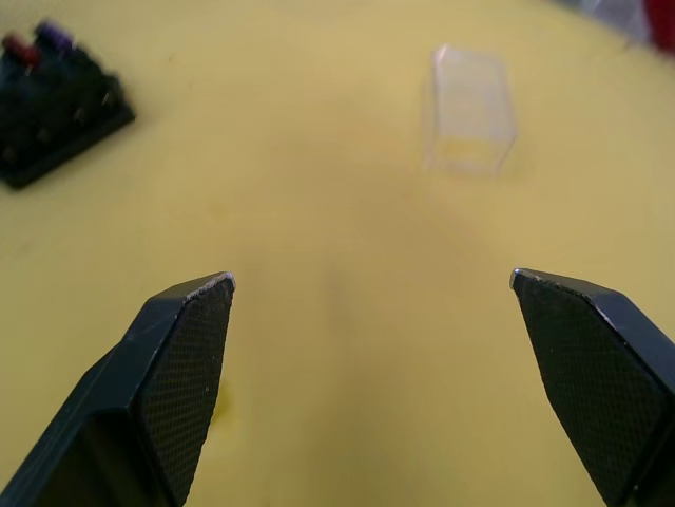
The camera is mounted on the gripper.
Q1. Quick one: depth of the surface at <107, 357>?
A) 11.0cm
B) 19.0cm
C) 6.4cm
A1. C

Q2. How much distance separates the camera from the surface at <129, 91>?
A) 20.4cm
B) 35.5cm
A2. A

Q3. Between the surface at <201, 417> and the surface at <129, 91>, what's the distance?
A) 18.4cm
B) 11.9cm
C) 5.0cm
D) 7.7cm
A3. A

Q4. What's the depth of the surface at <27, 194> in this frame?
A) 27.0cm
B) 16.6cm
A4. B

